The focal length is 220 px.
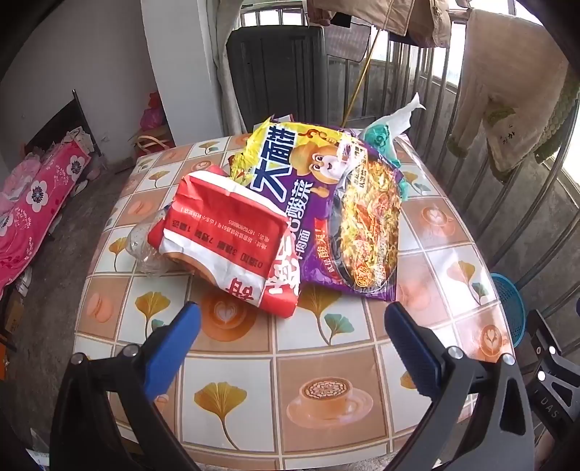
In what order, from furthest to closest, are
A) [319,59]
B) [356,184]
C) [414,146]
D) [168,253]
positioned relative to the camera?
[414,146] > [319,59] > [356,184] > [168,253]

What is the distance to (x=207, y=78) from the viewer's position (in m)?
0.755

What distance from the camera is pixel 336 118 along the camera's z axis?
139.6cm

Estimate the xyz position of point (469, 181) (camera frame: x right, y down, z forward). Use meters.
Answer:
(0.770, -0.263, 0.689)

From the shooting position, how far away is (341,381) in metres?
0.161

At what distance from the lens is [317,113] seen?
94.6 centimetres

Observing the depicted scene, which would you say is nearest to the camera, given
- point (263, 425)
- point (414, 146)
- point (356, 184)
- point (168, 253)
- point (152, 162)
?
point (263, 425)

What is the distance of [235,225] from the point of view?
174mm

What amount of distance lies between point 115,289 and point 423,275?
385 mm

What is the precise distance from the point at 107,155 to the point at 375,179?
8.084 ft

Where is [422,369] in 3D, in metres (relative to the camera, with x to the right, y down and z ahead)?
(0.050, 0.047, 0.063)

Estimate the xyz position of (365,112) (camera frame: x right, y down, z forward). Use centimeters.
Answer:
(55.7, -95.3, 135.3)

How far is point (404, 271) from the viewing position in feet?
0.734

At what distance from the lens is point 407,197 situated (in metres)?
0.300

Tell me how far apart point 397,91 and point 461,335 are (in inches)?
62.67

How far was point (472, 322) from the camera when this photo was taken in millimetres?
172

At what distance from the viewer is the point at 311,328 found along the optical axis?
0.637 feet

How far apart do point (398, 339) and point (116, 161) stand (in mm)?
2494

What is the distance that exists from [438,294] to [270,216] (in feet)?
0.644

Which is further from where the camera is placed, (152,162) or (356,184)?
(152,162)

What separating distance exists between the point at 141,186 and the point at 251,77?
78.1 centimetres

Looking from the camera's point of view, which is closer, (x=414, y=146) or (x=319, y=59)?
(x=319, y=59)
